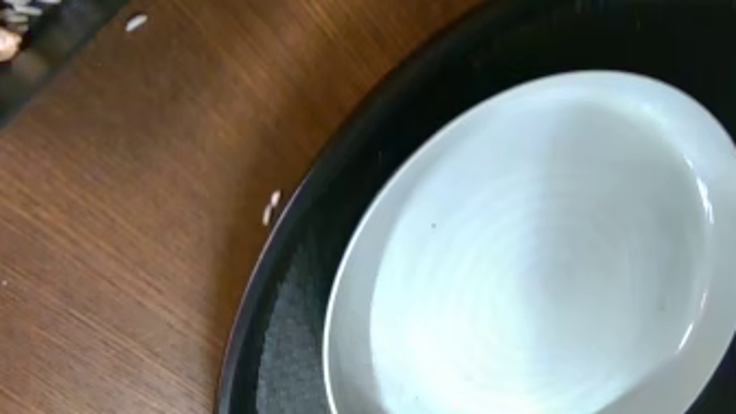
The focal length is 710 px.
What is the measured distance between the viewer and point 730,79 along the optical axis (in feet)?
0.89

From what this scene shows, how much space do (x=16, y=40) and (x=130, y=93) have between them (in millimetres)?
30

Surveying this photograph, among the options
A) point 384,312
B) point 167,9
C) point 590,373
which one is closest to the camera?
point 167,9

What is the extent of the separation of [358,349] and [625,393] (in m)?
0.13

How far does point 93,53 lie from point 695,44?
0.677 ft

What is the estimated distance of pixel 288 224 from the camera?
0.22 m

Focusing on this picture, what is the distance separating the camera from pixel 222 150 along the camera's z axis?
23.4 cm

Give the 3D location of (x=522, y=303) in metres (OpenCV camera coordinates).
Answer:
(0.062, 0.038, 0.276)

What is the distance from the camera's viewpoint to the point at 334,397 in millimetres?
266

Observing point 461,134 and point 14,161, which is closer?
point 14,161

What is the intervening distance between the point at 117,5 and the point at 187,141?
0.156 feet

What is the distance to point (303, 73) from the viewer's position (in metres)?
0.23

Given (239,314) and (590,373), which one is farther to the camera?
(590,373)

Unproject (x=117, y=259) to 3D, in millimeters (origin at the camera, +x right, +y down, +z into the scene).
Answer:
(-76, 17, 236)

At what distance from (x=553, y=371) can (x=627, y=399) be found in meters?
0.04

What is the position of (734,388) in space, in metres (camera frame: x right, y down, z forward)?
(0.185, 0.092, 0.331)

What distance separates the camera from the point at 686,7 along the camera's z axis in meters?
0.25

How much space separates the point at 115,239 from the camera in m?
0.23

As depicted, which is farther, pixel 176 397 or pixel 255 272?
pixel 176 397

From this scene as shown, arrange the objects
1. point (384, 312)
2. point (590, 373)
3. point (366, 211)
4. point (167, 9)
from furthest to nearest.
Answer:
point (590, 373)
point (384, 312)
point (366, 211)
point (167, 9)

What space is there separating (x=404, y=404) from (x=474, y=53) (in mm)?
136

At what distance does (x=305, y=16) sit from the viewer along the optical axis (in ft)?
0.74

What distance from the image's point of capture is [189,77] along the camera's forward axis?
0.22 metres
